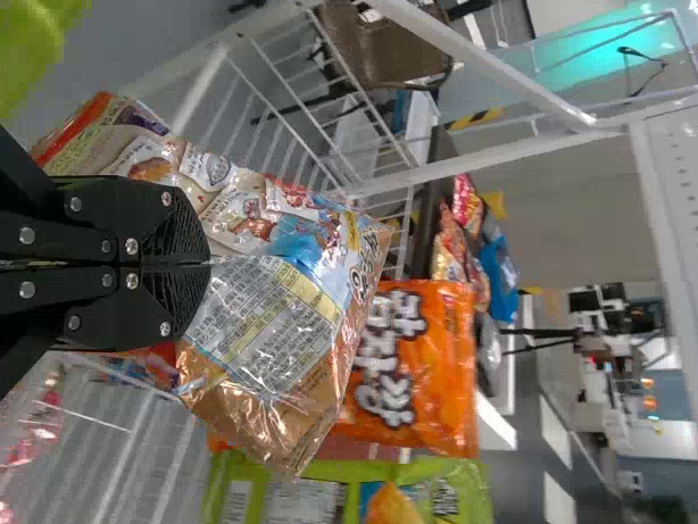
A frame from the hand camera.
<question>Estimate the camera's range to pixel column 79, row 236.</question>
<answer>10.9 cm.</answer>
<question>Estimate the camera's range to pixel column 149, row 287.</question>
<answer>14.1 cm.</answer>
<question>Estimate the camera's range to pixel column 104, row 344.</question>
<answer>11.8 cm.</answer>
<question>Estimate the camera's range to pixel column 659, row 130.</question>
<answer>42.0 cm.</answer>
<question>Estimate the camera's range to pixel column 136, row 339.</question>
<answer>13.1 cm.</answer>
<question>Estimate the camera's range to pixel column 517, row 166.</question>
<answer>192.4 cm.</answer>
